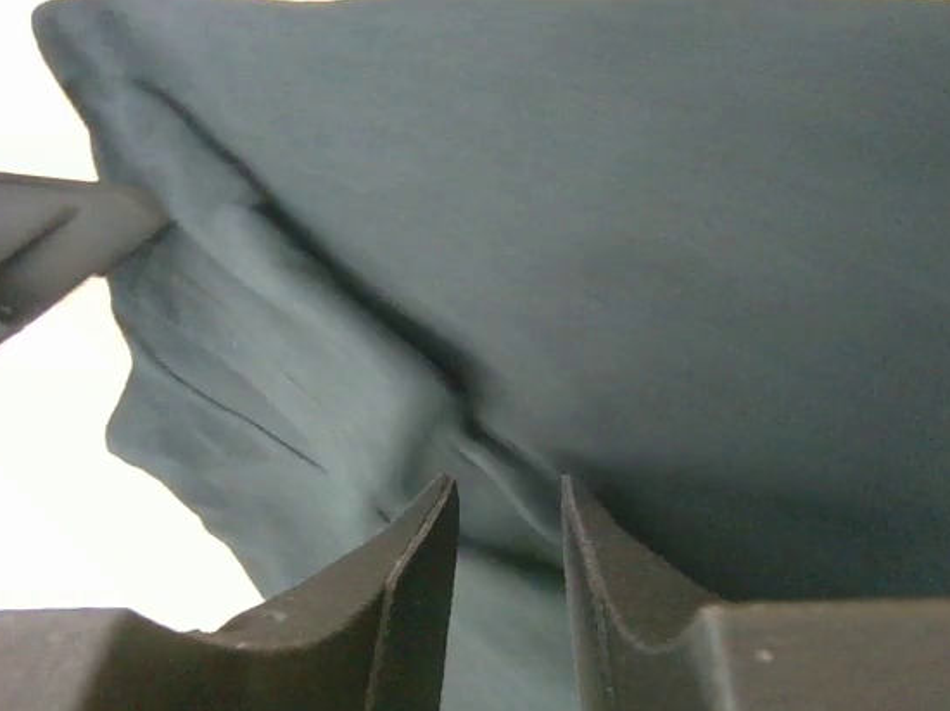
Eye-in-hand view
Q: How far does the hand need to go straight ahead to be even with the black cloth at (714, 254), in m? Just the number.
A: 0.013
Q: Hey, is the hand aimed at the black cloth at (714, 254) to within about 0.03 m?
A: Nope.
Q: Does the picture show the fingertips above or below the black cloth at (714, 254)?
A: Below.
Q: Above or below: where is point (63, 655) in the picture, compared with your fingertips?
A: Below.
